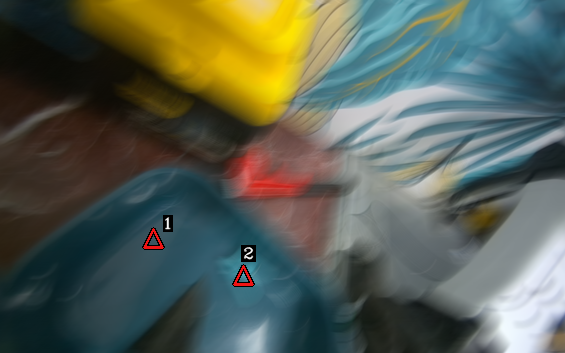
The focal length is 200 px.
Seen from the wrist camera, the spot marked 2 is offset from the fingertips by two inches to the left.
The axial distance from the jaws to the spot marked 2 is four inches.
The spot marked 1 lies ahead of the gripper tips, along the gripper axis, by four inches.
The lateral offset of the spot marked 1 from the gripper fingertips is five inches to the left.
